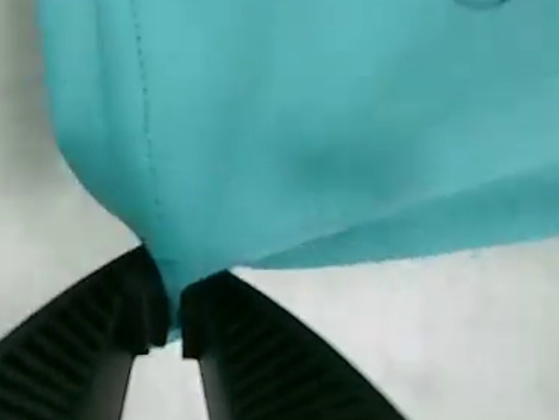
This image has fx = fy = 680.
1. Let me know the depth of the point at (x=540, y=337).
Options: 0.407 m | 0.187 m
0.187 m
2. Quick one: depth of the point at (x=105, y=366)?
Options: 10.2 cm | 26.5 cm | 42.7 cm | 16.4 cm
10.2 cm
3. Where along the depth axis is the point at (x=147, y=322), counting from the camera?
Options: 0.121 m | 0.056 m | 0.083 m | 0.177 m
0.121 m
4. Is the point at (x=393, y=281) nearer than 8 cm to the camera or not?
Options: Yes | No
No
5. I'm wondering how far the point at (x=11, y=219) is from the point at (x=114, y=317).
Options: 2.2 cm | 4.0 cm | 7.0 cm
7.0 cm
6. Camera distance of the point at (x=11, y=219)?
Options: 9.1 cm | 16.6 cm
16.6 cm
